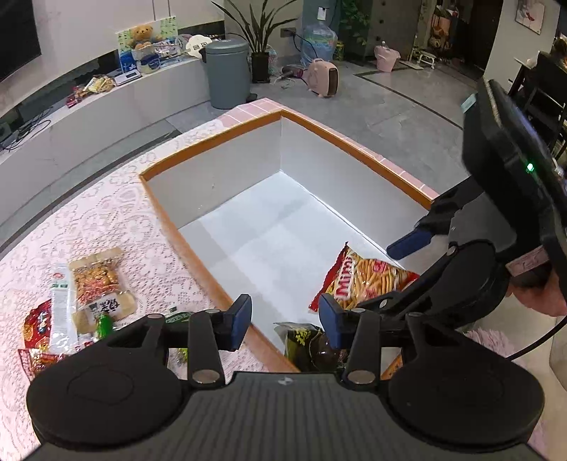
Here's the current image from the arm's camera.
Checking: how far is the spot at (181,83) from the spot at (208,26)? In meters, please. 0.5
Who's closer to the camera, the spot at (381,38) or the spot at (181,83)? spot at (181,83)
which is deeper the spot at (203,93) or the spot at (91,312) spot at (203,93)
